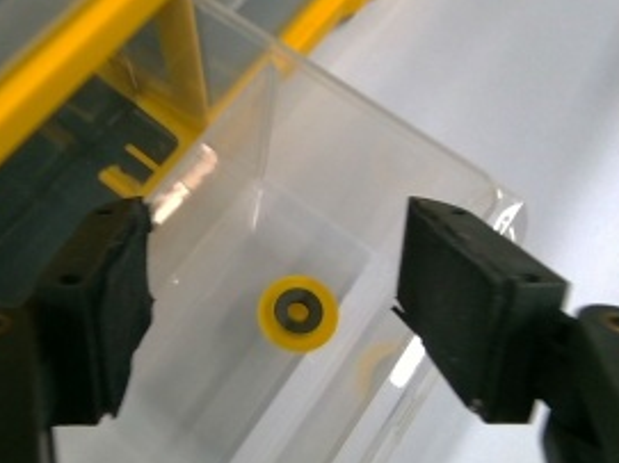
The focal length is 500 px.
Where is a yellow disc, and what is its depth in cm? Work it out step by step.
Position in the image: (298, 302)
Edges: (259, 314), (336, 314)
Span in the image = 336 - 259 = 77 px
Real span: about 3.1 cm
Depth = focal length * real span / span in the image = 500 * 3.1 / 77 = 20.1 cm
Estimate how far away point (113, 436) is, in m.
0.197
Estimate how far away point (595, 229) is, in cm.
22.4
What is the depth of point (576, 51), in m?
0.258
